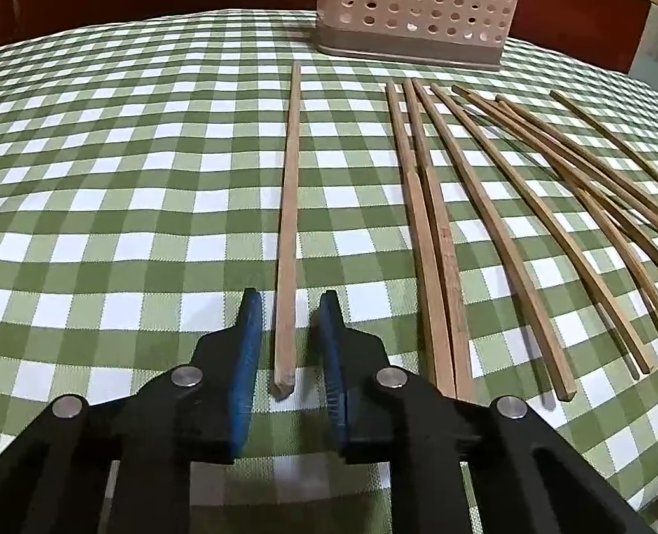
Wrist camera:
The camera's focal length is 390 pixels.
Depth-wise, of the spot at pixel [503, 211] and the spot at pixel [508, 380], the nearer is the spot at pixel [508, 380].
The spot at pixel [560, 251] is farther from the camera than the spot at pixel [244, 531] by 8 cm.
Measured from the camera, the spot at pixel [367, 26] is 27 cm away.
